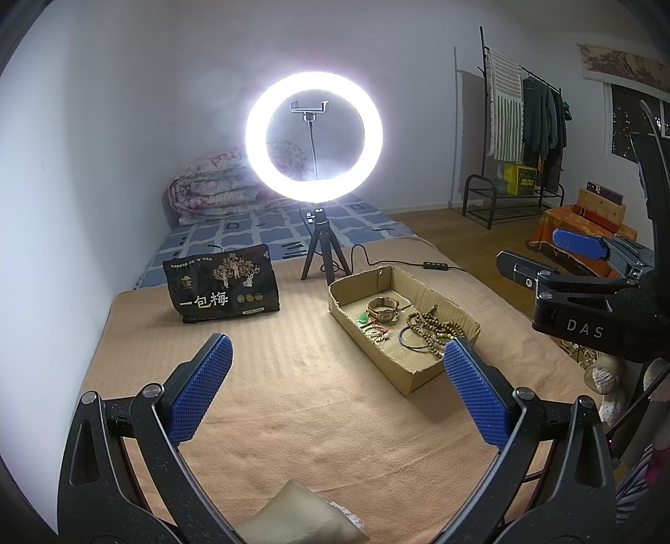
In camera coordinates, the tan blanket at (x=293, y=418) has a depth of 32.0cm.
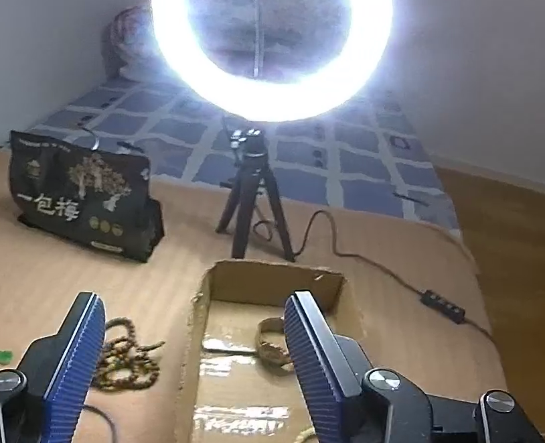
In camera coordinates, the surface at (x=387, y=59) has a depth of 156.3cm.
